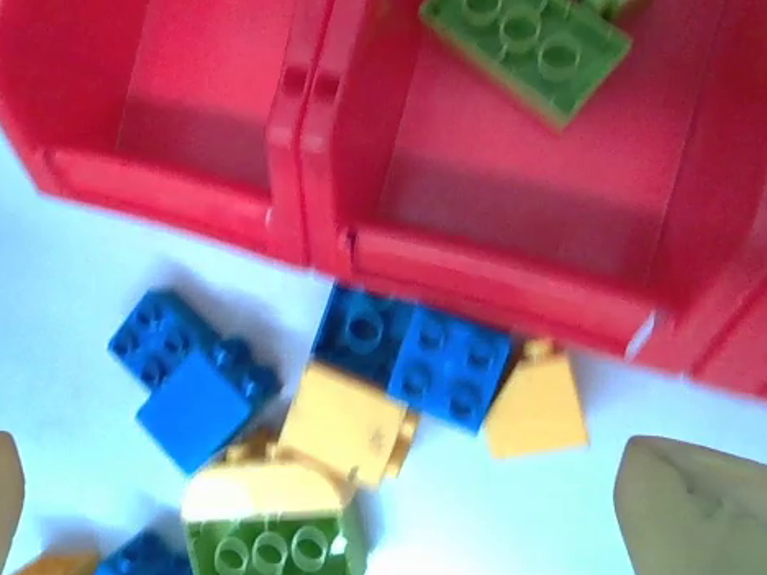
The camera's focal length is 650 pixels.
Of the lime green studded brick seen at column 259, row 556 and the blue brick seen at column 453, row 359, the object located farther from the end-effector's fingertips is the lime green studded brick.
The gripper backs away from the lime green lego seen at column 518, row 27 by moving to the left.
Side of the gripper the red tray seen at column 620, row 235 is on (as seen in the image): right
